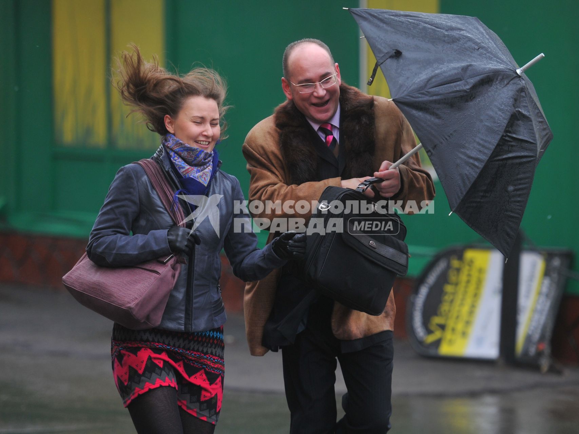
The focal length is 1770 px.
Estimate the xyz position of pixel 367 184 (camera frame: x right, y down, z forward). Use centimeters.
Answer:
(31, -13, 698)

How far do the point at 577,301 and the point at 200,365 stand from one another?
742 cm

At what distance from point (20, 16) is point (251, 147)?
16.1 m

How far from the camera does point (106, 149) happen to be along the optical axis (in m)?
21.8

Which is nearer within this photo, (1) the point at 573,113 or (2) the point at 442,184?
(2) the point at 442,184

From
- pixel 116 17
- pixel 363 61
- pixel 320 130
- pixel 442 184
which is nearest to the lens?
pixel 442 184

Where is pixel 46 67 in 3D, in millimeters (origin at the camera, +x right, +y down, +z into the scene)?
(-3179, -1963, 23167)

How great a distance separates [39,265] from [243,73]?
4762 millimetres

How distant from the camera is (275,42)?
18.3 m

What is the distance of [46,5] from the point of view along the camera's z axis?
22.9 metres

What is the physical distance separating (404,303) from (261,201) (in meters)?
8.86

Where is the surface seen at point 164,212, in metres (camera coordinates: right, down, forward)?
(-0.49, -0.02, 6.92)

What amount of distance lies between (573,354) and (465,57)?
24.8ft

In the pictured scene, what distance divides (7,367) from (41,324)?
12.1 ft

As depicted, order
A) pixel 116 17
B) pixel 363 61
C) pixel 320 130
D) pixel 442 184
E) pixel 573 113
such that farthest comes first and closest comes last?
pixel 116 17, pixel 363 61, pixel 573 113, pixel 320 130, pixel 442 184

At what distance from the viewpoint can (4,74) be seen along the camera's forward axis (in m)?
23.4

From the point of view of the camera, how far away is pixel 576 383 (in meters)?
13.2

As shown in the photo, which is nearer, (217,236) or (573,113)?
(217,236)

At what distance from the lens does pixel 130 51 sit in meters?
20.2

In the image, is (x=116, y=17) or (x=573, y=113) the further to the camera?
(x=116, y=17)

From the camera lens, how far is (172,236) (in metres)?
6.63

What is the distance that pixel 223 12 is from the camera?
750 inches

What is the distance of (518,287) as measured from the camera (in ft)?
46.2
